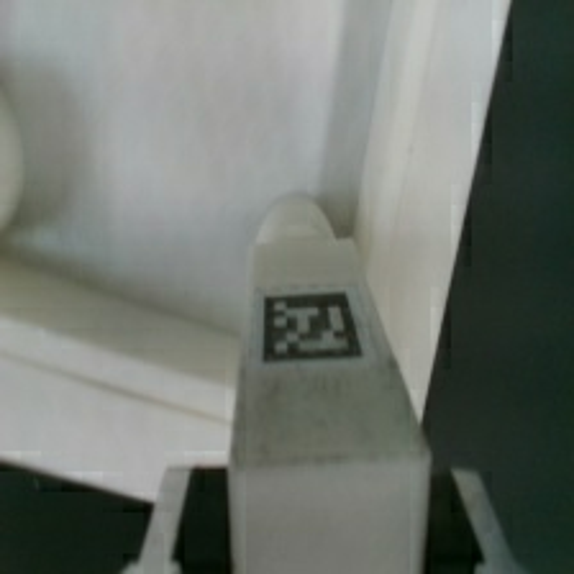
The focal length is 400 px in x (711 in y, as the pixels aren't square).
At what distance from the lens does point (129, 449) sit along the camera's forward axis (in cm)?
13.3

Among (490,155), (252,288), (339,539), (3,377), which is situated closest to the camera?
(339,539)

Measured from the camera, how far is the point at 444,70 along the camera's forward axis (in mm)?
119

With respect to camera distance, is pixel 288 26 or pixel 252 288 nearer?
pixel 252 288

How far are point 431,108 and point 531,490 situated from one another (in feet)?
0.40

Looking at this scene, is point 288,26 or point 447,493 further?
point 288,26

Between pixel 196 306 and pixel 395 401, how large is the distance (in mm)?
99

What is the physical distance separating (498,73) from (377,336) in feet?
0.33

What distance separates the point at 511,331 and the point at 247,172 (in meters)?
0.11

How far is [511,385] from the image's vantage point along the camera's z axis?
0.17 metres

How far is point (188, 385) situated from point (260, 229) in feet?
0.13

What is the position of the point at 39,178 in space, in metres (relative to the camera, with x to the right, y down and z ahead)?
(-0.087, -0.020, 0.140)

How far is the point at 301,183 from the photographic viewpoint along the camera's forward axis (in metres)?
0.15

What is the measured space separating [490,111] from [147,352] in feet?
0.43

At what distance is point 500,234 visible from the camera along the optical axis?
0.523 ft

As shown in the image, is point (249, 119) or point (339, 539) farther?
point (249, 119)

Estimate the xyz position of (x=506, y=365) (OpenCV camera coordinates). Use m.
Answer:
(0.090, 0.019, 0.170)

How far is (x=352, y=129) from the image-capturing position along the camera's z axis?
14.5 centimetres

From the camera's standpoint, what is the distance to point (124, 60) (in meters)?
0.14

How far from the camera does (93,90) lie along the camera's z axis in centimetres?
13.7

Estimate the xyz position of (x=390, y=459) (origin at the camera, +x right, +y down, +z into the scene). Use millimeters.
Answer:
(15, 15, 62)

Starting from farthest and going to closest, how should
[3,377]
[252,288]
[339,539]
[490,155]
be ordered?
[490,155]
[3,377]
[252,288]
[339,539]

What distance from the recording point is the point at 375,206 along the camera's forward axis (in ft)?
0.42
